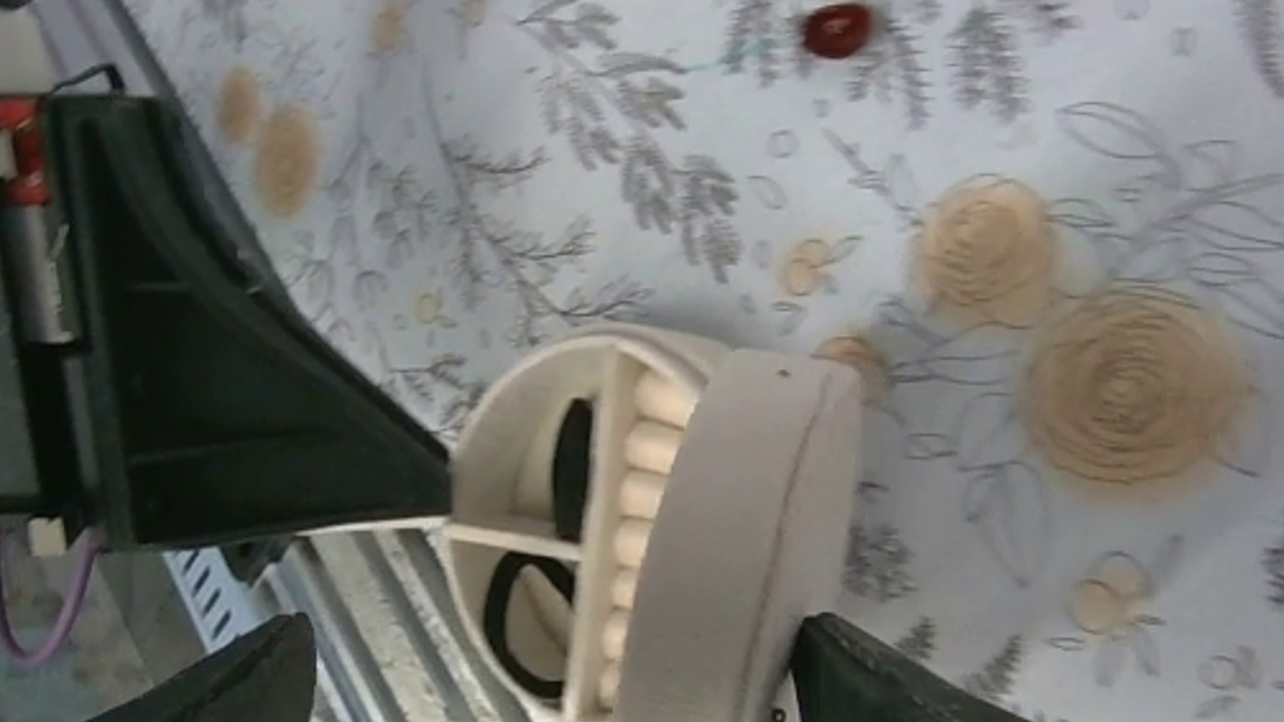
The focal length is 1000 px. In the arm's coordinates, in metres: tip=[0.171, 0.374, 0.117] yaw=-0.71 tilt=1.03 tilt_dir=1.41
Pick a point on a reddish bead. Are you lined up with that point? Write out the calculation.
Reddish bead: pixel (838, 29)
Spot straight below the gripper: (867, 570)
Gap right in the image: about -0.004 m
Gap up in the image: about 0.121 m
Image right, in the arm's axes = (cos(yaw), sin(yaw)) = (cos(-0.71), sin(-0.71)) = (0.758, -0.652)
Image up, in the arm's axes = (-sin(yaw), cos(yaw)) = (0.652, 0.758)
Move = gap right * image right + gap up * image up = -0.004 * (0.758, -0.652) + 0.121 * (0.652, 0.758) = (0.076, 0.094) m
Goal = tip + move = (0.171, 0.374) + (0.076, 0.094) = (0.247, 0.468) m
Distance to move = sqrt(0.076^2 + 0.094^2) = 0.121 m
Lined up (within 0.02 m)? 0.121 >= 0.02, so no
